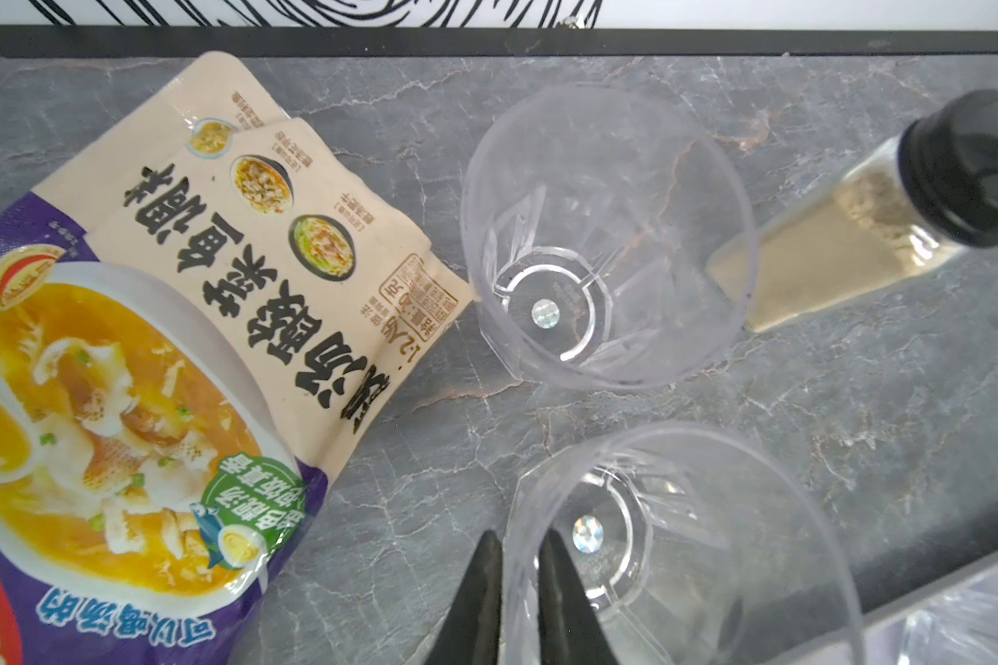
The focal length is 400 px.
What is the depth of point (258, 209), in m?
0.152
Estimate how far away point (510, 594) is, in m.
0.156
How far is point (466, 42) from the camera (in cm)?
24.0
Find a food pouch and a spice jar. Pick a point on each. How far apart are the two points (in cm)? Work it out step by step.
Food pouch: at (205, 304), depth ~ 14.2 cm
Spice jar: at (967, 181), depth ~ 10.9 cm
Difference across the image ~ 23.8 cm
Depth difference = 14.2 - 10.9 = 3.3 cm
Total distance = sqrt(difference across the image**2 + depth difference**2) = sqrt(23.8**2 + 3.3**2) = 24.0 cm
